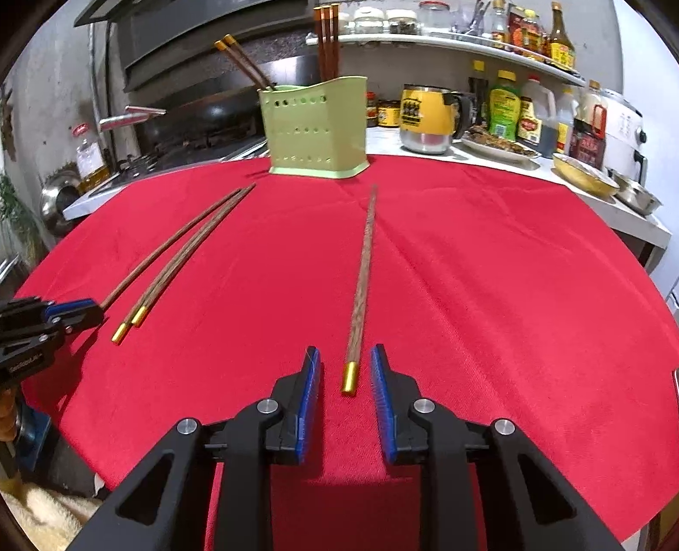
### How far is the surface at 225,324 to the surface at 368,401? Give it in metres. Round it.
Around 0.10 meters, point to point.

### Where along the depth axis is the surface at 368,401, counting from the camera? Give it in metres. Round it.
The surface at 368,401 sits about 0.11 meters away.

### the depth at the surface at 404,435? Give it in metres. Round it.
Maybe 0.06 meters.

